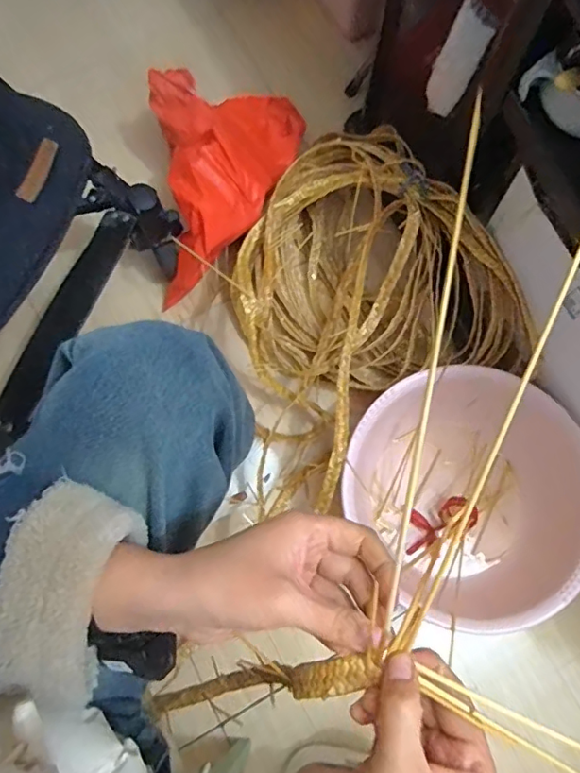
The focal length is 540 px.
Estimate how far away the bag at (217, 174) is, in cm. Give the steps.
Opposite edges: (151, 70), (168, 309)
True span ≈ 38.6 cm
Apparent span = √((168 - 151)² + (309 - 70)²) = 240 px
Depth = focal length × true span / apparent span = 540 × 38.6 / 240 = 86.8 cm
